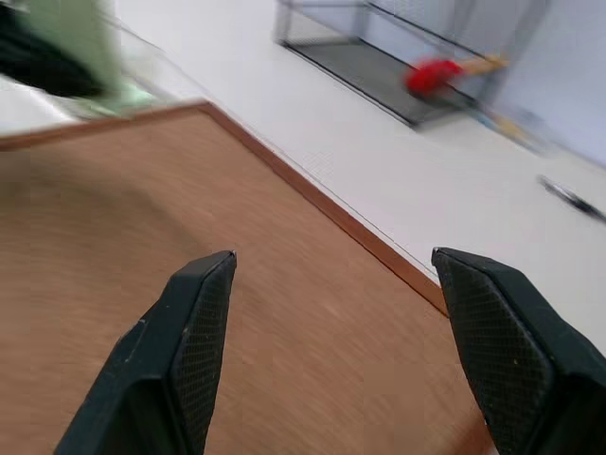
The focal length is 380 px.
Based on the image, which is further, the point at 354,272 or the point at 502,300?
the point at 354,272

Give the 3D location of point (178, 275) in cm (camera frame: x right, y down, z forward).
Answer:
(-2.5, 1.0, 7.9)

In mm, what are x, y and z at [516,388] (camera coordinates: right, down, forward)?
(39, 28, 65)

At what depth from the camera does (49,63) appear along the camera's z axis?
0.606ft

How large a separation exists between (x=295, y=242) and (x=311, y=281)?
36 millimetres

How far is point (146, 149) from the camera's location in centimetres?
32.0

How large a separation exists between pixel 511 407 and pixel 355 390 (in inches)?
5.72

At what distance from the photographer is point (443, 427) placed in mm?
195

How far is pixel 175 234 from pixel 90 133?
0.484 ft

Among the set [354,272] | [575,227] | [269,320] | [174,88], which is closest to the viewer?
[269,320]

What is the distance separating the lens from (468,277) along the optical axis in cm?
8.4

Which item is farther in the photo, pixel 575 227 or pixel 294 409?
pixel 575 227

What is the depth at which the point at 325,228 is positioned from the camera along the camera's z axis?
0.950ft

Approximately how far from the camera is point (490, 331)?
0.07 m

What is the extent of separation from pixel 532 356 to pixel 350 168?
324 mm

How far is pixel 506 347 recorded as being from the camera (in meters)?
0.07

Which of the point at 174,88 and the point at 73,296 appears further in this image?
the point at 174,88

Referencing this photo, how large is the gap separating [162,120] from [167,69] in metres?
0.14

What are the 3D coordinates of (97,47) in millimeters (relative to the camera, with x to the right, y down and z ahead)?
(-103, -92, 188)

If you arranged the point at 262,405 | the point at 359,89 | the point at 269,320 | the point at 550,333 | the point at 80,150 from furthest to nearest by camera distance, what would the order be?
the point at 359,89 > the point at 80,150 > the point at 269,320 > the point at 262,405 > the point at 550,333

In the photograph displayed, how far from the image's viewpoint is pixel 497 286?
0.241ft

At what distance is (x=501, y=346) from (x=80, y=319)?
20.4cm

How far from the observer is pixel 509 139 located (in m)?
0.51
